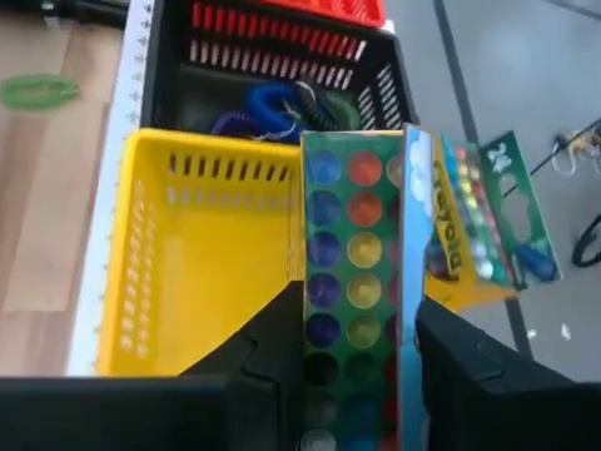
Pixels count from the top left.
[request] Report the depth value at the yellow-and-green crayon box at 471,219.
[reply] Estimated at 15.6 cm.
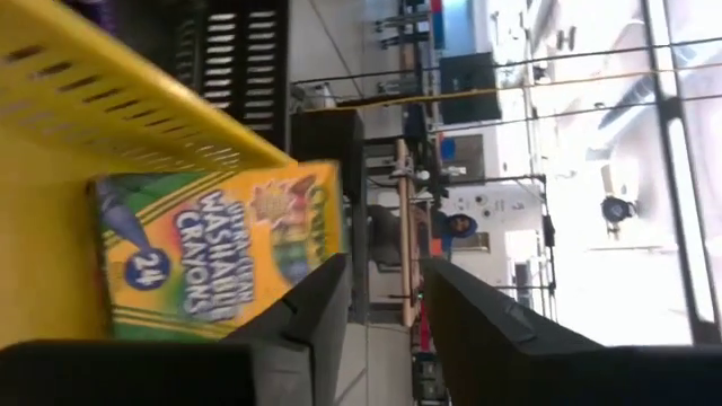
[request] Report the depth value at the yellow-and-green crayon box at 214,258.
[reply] Estimated at 14.8 cm.
